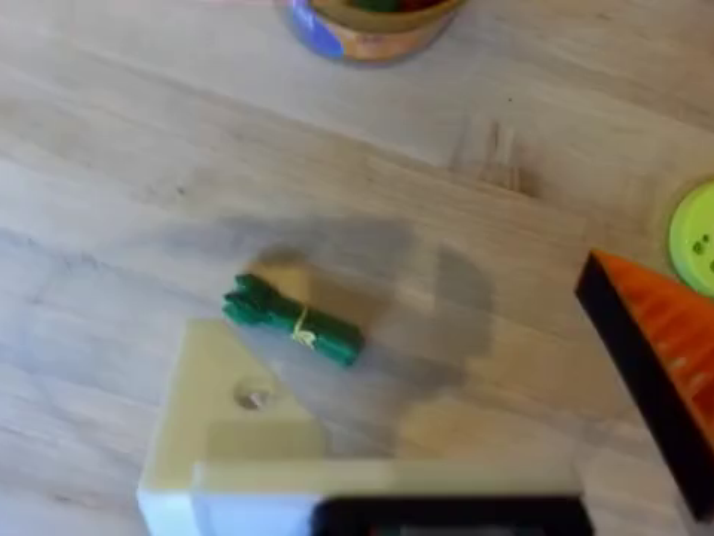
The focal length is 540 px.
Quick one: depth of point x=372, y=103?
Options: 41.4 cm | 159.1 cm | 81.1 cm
41.4 cm

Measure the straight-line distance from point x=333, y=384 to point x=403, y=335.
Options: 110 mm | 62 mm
62 mm

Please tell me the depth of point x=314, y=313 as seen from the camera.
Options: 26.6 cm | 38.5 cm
38.5 cm

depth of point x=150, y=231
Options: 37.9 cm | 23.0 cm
37.9 cm

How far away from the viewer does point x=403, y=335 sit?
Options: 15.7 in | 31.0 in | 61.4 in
15.7 in

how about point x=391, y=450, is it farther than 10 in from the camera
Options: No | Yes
Yes

